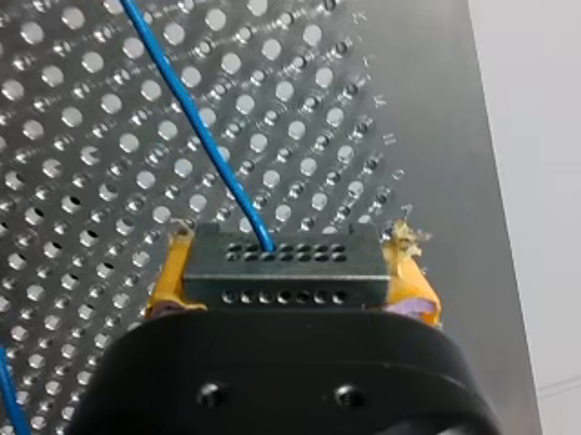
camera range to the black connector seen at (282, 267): 4.6 inches.
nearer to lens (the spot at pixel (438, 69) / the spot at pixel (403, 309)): The spot at pixel (403, 309).
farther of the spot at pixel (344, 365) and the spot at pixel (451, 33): The spot at pixel (451, 33).
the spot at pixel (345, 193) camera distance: 11.2 inches.
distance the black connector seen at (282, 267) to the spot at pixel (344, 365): 1.7 inches.
